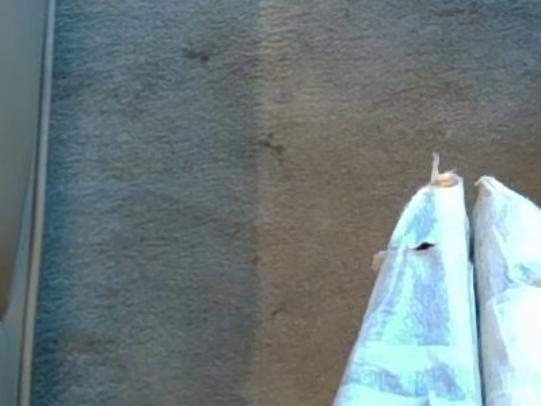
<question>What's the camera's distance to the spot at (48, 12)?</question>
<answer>607mm</answer>
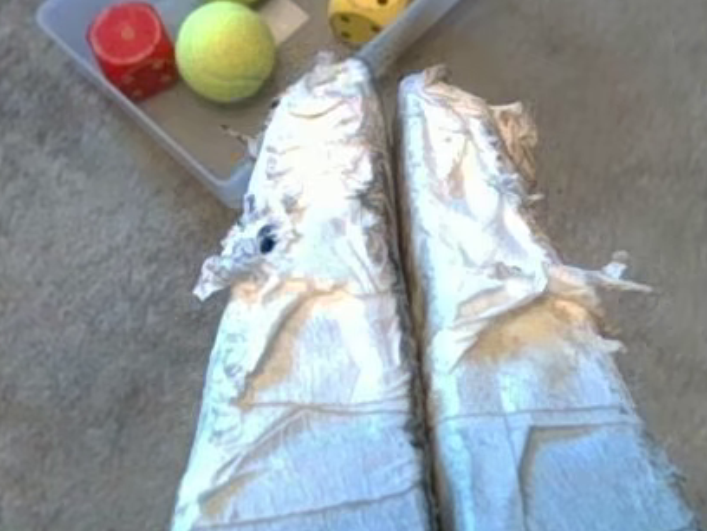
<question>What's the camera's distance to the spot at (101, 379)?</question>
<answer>703mm</answer>
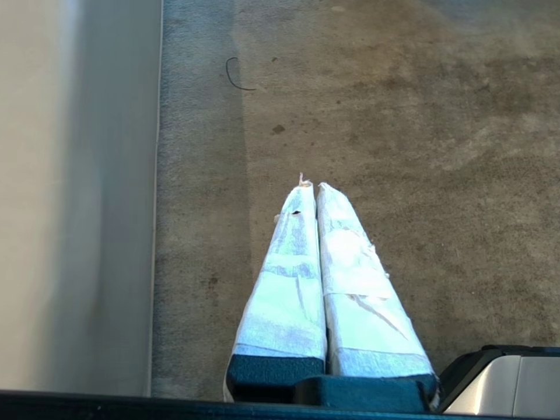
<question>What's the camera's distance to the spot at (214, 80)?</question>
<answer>819mm</answer>
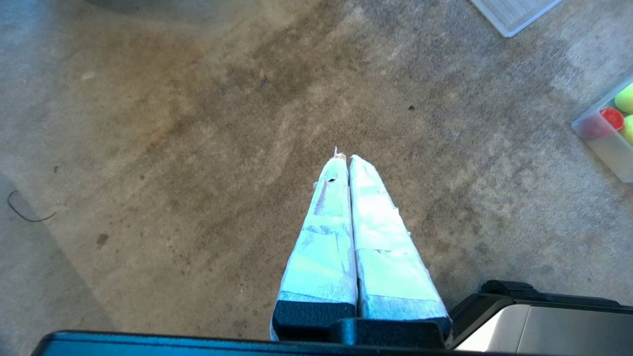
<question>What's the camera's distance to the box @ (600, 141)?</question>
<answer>632mm</answer>
